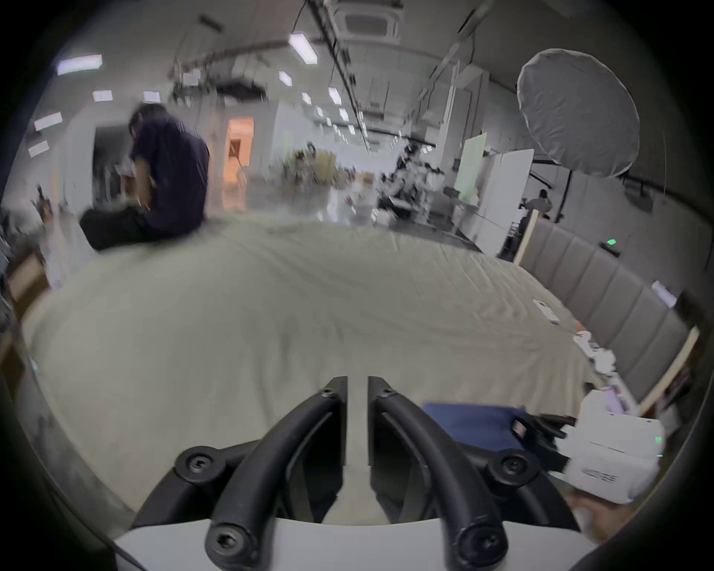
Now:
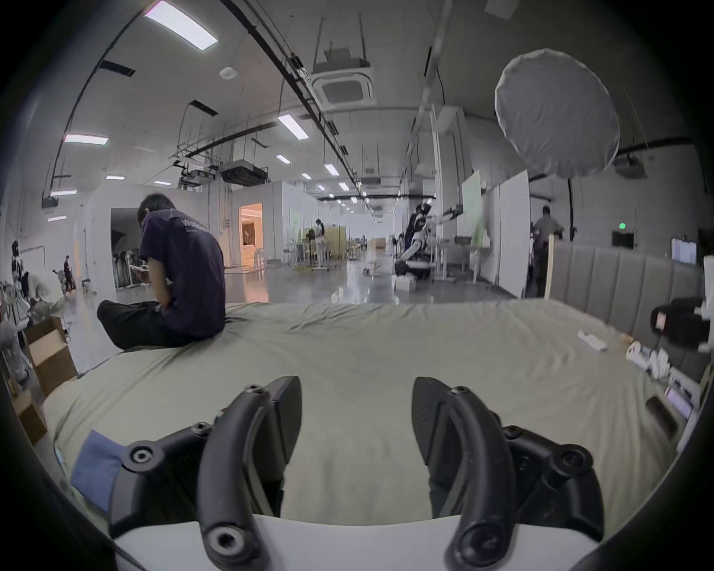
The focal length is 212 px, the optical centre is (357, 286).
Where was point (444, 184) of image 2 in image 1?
[448, 136]
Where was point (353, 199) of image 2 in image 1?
[350, 128]
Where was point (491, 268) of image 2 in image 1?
[472, 226]
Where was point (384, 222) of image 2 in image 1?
[378, 157]
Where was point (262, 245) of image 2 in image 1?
[248, 161]
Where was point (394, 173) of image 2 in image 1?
[399, 112]
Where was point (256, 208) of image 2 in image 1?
[248, 124]
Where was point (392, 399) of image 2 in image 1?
[351, 297]
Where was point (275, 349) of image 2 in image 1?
[251, 247]
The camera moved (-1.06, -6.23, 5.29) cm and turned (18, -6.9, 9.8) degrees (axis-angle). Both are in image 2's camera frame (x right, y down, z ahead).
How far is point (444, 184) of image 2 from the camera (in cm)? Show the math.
In image 1: (448, 136)
Lens distortion: too large to triangulate
Depth ≈ 527.0 cm
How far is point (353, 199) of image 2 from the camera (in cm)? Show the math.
In image 1: (350, 128)
Lens distortion: too large to triangulate
Depth ≈ 688.3 cm
